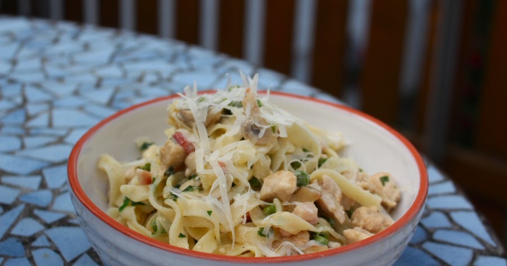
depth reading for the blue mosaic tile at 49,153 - 23 inches
